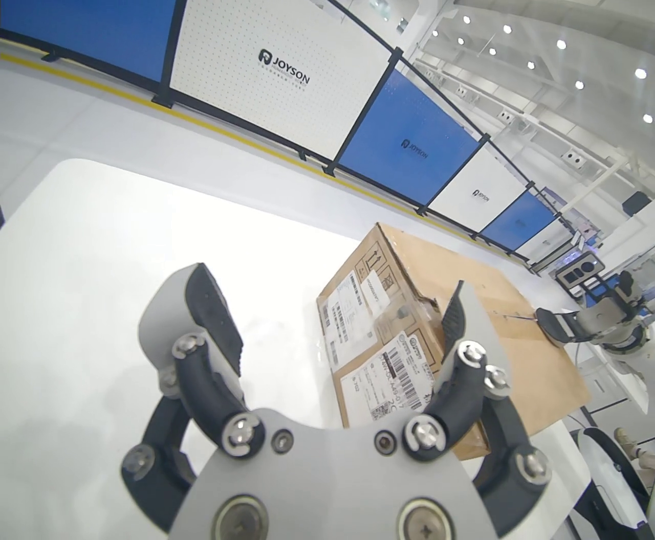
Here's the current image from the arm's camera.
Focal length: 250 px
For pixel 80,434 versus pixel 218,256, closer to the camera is pixel 80,434.
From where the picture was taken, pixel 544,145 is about 429 centimetres away.
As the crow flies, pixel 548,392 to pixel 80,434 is 41 centimetres.
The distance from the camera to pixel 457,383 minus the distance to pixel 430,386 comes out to -12 centimetres.
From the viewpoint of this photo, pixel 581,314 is 34 centimetres away.
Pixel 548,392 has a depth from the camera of 23 centimetres.
